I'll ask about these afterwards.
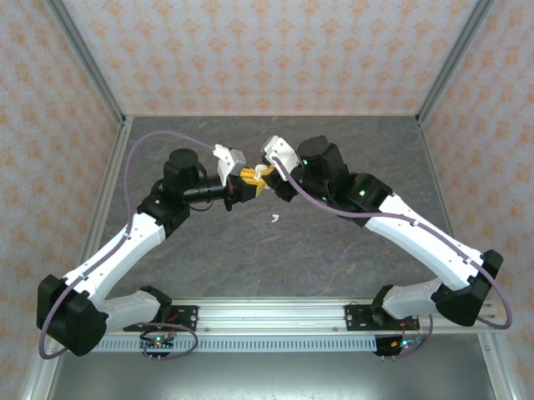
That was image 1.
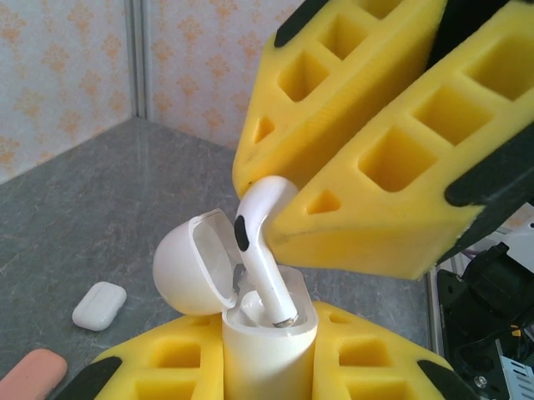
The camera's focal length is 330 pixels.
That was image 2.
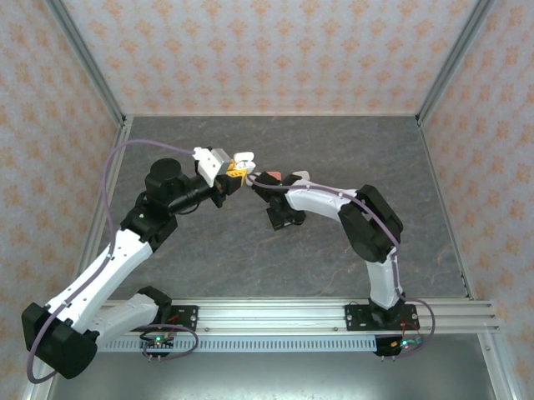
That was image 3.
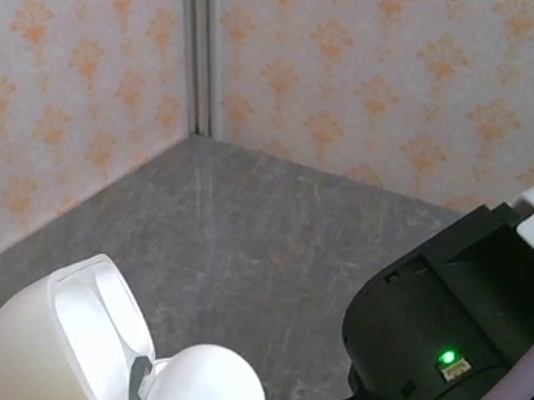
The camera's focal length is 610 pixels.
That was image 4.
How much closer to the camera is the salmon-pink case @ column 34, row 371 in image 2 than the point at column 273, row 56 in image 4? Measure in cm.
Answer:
54.0
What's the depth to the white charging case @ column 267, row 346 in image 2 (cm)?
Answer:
6.2
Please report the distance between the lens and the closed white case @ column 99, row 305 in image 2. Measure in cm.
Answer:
38.1
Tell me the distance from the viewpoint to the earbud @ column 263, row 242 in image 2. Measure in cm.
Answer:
6.9
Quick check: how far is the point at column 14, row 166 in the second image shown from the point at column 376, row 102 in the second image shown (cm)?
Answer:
69.0
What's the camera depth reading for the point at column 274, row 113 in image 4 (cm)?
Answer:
89.8
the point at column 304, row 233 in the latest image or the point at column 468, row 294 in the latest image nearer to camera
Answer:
point at column 468, row 294 in the latest image
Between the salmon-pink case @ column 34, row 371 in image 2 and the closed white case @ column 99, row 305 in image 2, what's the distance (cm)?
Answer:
8.4
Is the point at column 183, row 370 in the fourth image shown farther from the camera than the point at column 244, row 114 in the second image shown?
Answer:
no
